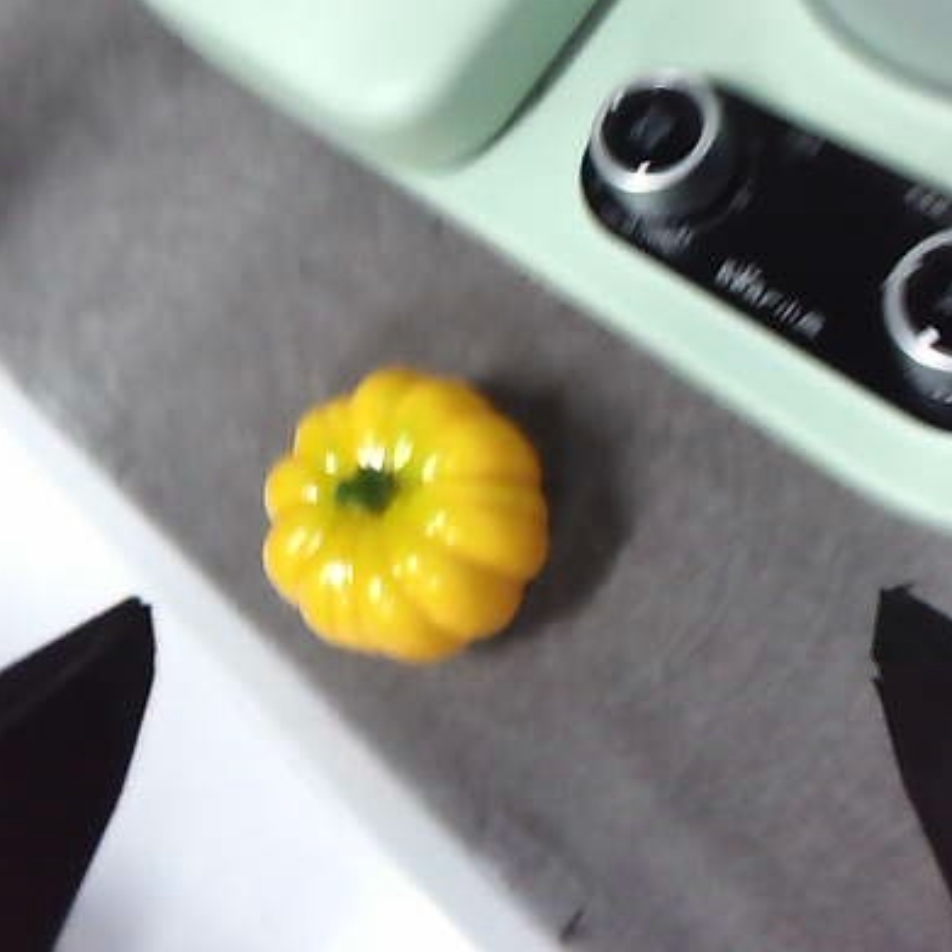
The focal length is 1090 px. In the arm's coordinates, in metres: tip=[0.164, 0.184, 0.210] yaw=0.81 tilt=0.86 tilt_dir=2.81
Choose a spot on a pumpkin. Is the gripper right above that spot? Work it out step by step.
Pumpkin: pixel (402, 512)
Spot straight below the gripper: (826, 741)
Offset right in the image ≈ -0.096 m
Offset up in the image ≈ 0.055 m
Image right, in the arm's axes = (cos(yaw), sin(yaw)) = (cos(0.81), sin(0.81)) = (0.689, 0.724)
Image up, in the arm's axes = (-sin(yaw), cos(yaw)) = (-0.724, 0.689)
Move = offset right * image right + offset up * image up = -0.096 * (0.689, 0.724) + 0.055 * (-0.724, 0.689) = (-0.106, -0.032) m
Target = tip + move = (0.164, 0.184) + (-0.106, -0.032) = (0.058, 0.152) m
Distance to move = sqrt((-0.106)^2 + (-0.032)^2) = 0.111 m
Lined up (within 0.02 m)? 0.111 >= 0.02, so no
